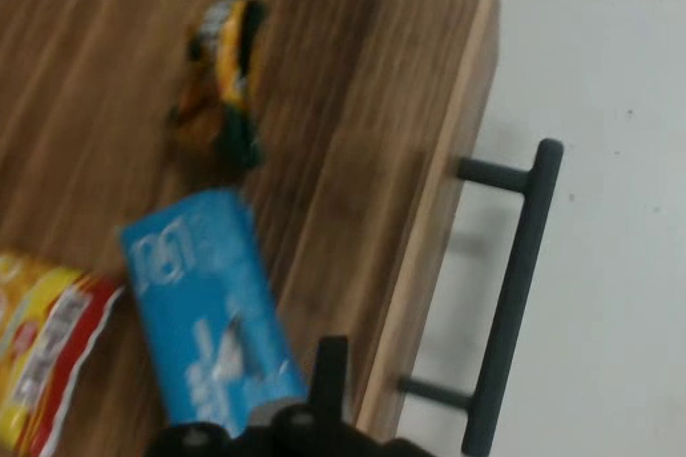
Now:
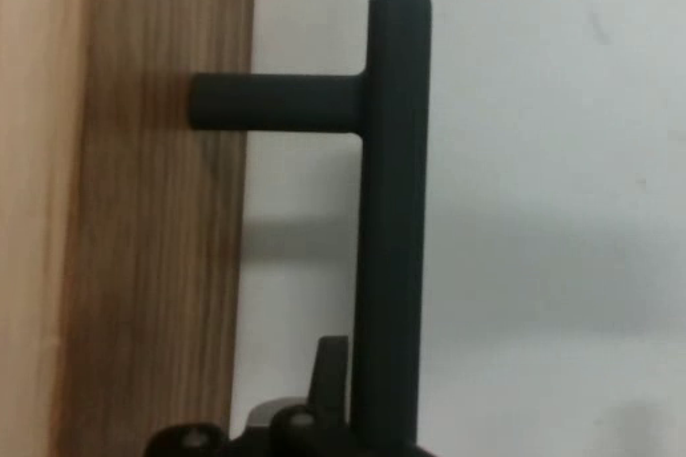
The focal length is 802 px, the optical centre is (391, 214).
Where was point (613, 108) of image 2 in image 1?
out of view
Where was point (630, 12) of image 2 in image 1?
out of view
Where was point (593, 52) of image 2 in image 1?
out of view
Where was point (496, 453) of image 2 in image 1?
out of view
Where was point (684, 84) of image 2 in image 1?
out of view
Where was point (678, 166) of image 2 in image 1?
out of view
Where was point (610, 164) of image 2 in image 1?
out of view
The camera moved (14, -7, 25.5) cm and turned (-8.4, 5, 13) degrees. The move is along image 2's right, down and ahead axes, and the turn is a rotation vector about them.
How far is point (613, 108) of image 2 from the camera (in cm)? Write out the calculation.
Match in image 1: out of view, so can't triangulate
Estimated depth ≈ 25.1 cm
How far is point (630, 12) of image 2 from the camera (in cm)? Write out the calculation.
Match in image 1: out of view, so can't triangulate
Estimated depth ≈ 25.3 cm
